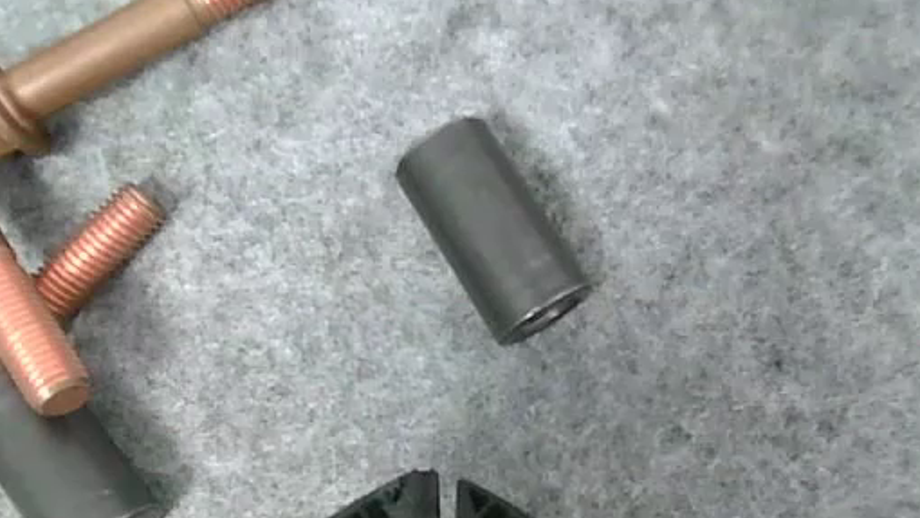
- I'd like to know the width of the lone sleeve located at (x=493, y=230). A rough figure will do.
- 17 mm.
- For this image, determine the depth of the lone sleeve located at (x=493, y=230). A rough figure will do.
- 128 mm.
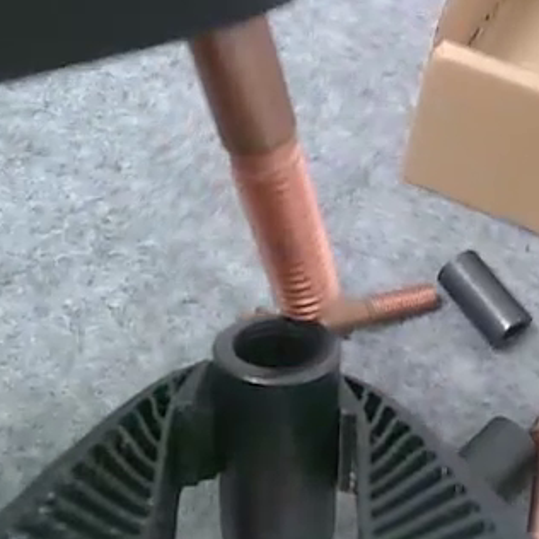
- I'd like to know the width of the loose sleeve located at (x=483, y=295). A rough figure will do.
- 18 mm.
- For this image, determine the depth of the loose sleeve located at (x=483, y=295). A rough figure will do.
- 276 mm.
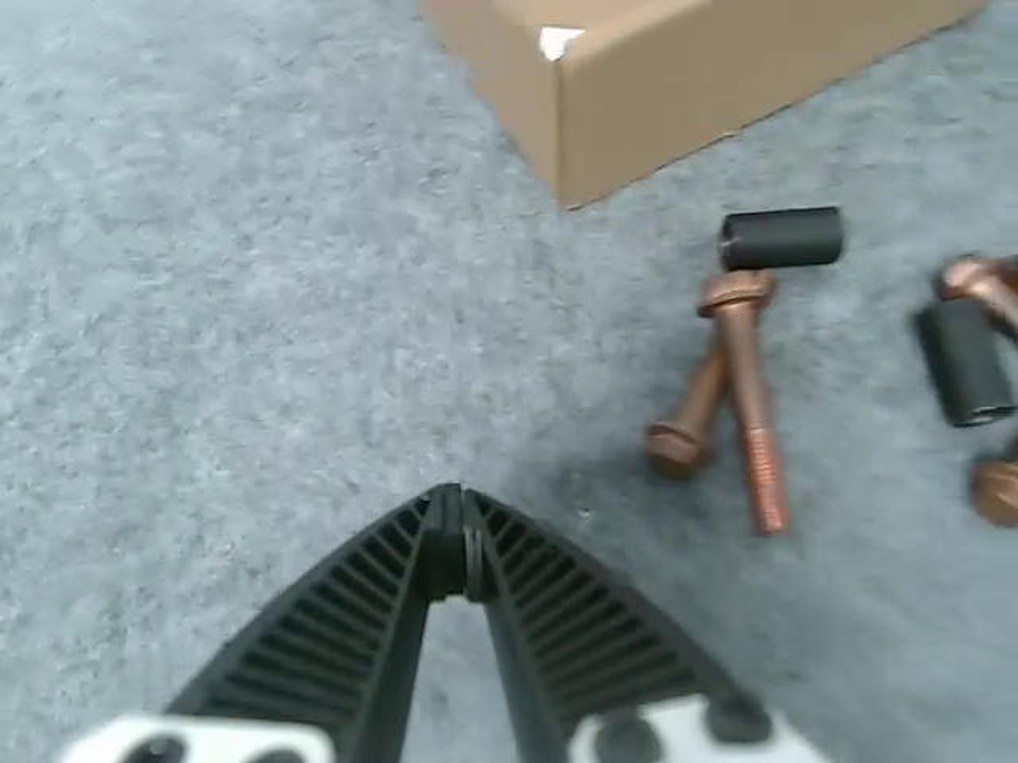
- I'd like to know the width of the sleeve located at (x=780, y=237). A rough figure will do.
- 18 mm.
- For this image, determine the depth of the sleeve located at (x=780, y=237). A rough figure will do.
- 222 mm.
